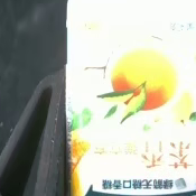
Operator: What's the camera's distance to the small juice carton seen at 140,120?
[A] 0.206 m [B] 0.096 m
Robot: [B] 0.096 m
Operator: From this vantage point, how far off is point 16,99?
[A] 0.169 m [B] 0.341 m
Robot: [A] 0.169 m
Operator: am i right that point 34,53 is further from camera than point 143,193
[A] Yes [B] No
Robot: [A] Yes
